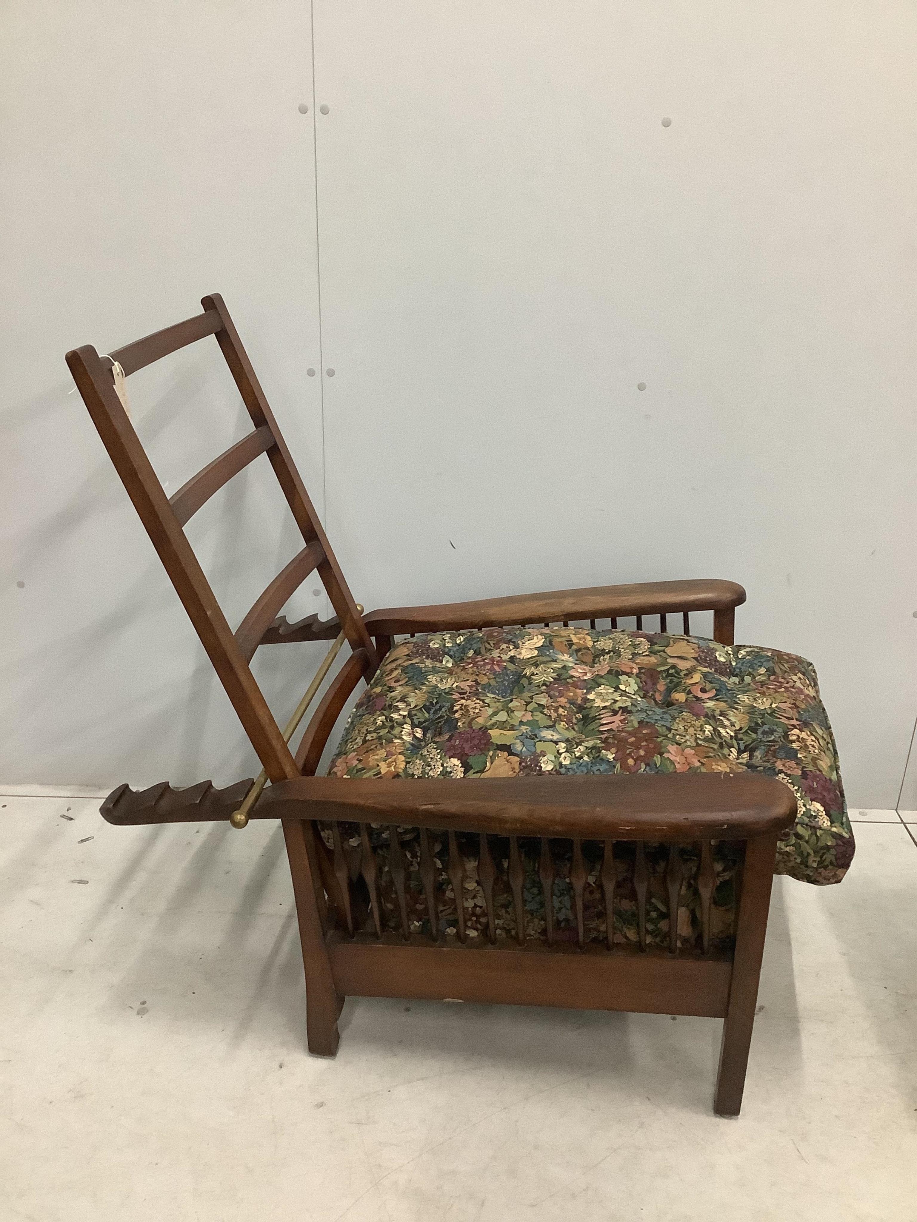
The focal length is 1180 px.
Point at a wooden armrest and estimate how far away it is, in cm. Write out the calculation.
Pixel: (550, 805)
Endpoints: (261, 802), (792, 809)
Size in pixels = √((792 - 261)² + (809 - 802)²) = 531 px
Physical size ≈ 58.4 cm
Depth = focal length · physical size / size in pixels = 1180 · 58.4 / 531 = 129.8 cm
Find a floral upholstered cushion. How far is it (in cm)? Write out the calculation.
Pixel: (602, 734)
Endpoints: (352, 713), (836, 771)
Size in pixels = √((836 - 352)² + (771 - 713)²) = 487 px
Physical size ≈ 62.3 cm
Depth = focal length · physical size / size in pixels = 1180 · 62.3 / 487 = 151.0 cm
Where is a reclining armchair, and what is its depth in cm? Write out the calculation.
Pixel: (500, 771)
Endpoints: (72, 374), (763, 930)
Size in pixels = √((763 - 72)² + (930 - 374)²) = 887 px
Physical size ≈ 107.5 cm
Depth = focal length · physical size / size in pixels = 1180 · 107.5 / 887 = 143.0 cm
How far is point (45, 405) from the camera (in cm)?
182.4
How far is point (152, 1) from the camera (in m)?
1.601
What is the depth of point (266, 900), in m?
1.852
